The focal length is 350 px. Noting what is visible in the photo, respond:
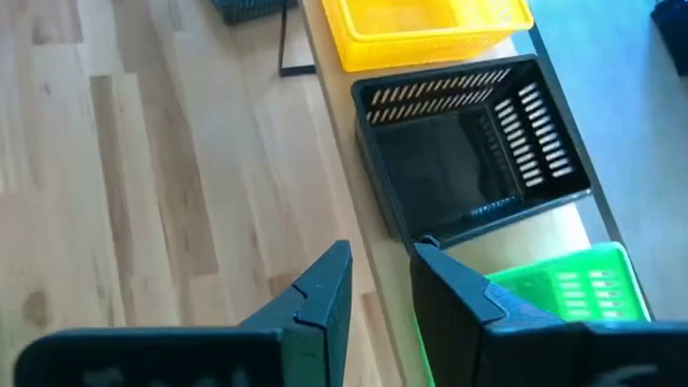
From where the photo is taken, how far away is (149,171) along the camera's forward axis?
35.7 centimetres

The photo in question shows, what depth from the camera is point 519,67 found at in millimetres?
289

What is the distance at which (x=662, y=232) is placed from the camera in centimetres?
175.5

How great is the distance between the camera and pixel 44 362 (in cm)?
3.5

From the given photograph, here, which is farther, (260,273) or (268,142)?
(268,142)

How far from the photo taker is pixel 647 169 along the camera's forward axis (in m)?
1.831

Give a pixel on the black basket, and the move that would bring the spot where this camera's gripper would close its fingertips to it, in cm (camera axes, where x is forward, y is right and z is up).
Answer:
(468, 145), offset (19.2, 9.2, 6.2)

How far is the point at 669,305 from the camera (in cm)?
169.8

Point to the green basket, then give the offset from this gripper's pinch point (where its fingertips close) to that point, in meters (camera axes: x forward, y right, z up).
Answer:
[569,285], offset (0.161, 0.161, -0.052)

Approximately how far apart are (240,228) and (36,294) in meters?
0.182

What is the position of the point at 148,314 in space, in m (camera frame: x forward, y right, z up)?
(0.326, -0.189, -0.112)

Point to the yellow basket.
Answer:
(424,26)

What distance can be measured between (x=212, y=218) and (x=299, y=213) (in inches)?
3.60

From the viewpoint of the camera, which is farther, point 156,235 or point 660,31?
point 660,31

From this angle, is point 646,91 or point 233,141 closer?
point 233,141

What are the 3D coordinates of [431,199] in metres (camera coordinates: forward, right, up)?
(0.275, 0.065, -0.003)

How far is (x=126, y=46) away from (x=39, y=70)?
0.084 meters

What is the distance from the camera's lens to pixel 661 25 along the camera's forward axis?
2037 mm

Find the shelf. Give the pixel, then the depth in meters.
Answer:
(378, 230), 0.253 meters

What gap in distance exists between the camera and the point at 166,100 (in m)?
0.379

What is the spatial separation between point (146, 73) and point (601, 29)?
2.461 m
